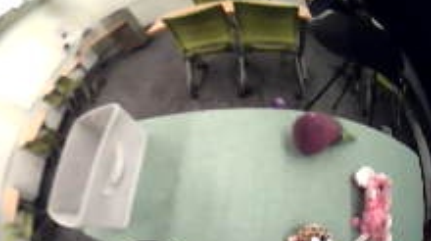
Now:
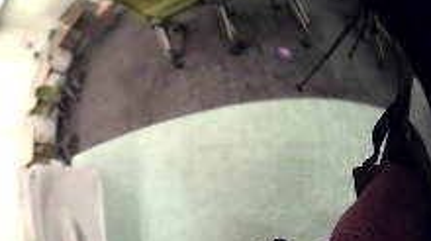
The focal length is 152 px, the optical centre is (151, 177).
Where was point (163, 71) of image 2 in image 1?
[180, 97]
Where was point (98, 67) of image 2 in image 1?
[120, 79]
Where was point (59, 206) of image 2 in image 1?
[121, 134]
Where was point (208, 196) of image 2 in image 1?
[231, 144]
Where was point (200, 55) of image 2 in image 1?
[213, 92]
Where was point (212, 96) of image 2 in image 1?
hidden
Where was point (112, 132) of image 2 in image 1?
hidden
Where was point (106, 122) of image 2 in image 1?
hidden
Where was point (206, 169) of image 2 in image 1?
[230, 130]
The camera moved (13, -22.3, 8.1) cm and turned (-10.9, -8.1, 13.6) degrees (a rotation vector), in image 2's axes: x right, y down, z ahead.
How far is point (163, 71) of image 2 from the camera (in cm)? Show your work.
Same point in image 1: (180, 97)
Lens distortion: too large to triangulate
Depth ~ 103.5 cm
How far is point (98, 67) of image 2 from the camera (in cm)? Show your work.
Same point in image 1: (120, 79)
Lens distortion: too large to triangulate
Depth ~ 167.3 cm
